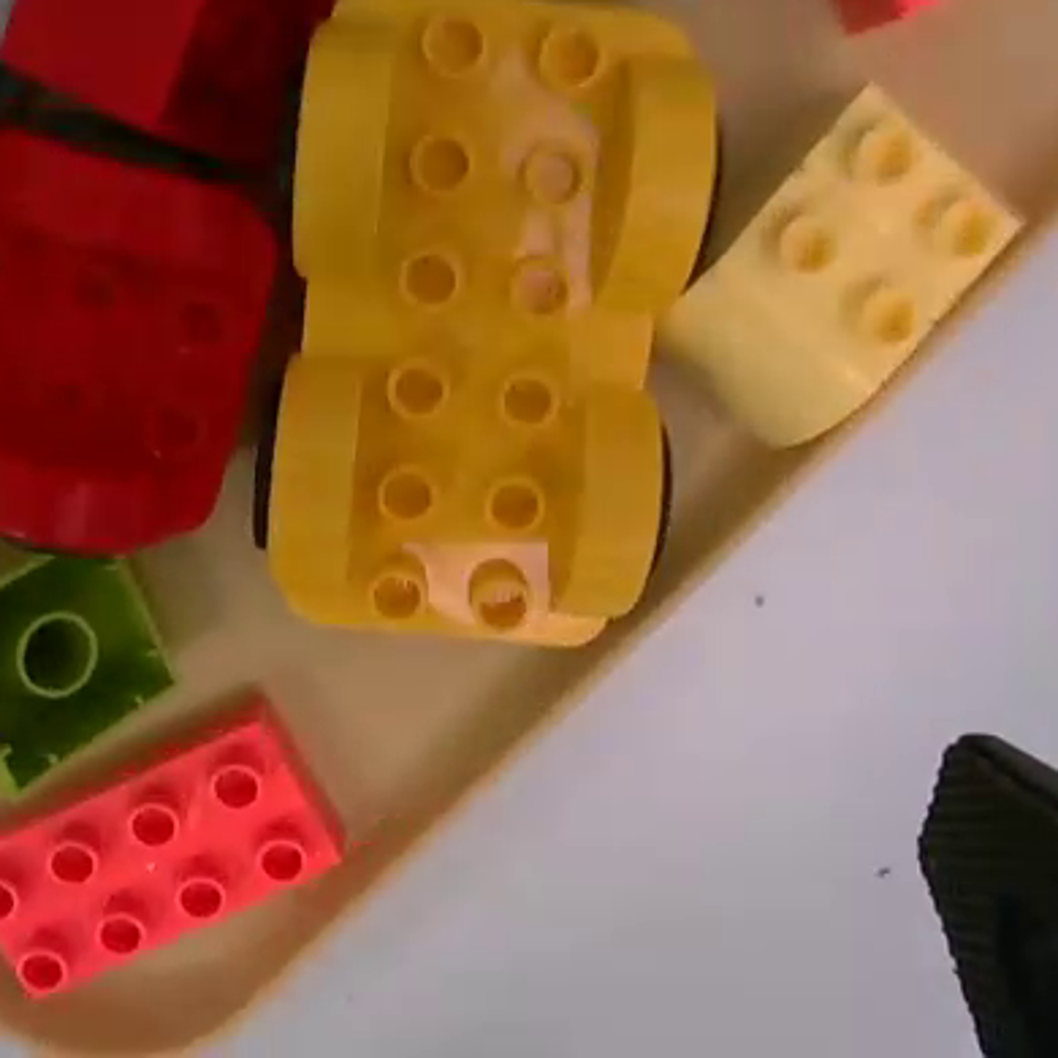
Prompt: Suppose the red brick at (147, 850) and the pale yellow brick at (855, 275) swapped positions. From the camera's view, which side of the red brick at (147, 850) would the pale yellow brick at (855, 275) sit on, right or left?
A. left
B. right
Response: A

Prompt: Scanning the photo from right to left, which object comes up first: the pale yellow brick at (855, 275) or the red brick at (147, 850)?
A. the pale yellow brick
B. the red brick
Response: A

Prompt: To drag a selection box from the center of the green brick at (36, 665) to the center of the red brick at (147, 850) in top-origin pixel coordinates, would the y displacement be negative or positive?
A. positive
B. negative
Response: A

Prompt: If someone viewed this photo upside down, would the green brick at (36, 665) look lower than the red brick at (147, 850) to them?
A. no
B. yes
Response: B

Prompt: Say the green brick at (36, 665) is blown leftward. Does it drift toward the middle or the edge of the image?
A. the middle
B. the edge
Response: B

